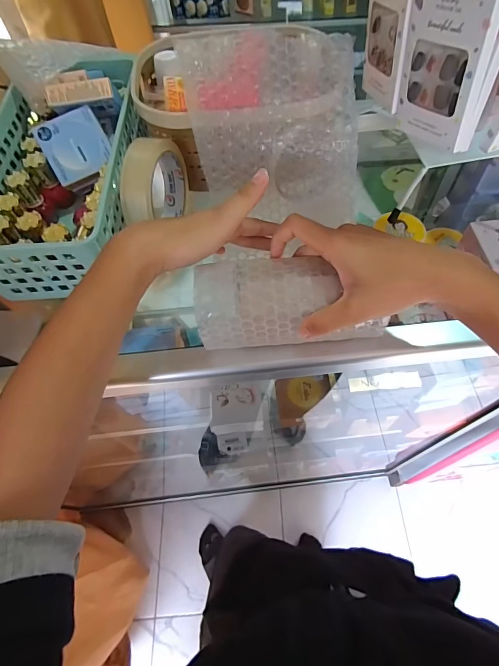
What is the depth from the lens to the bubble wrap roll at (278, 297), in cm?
31.1
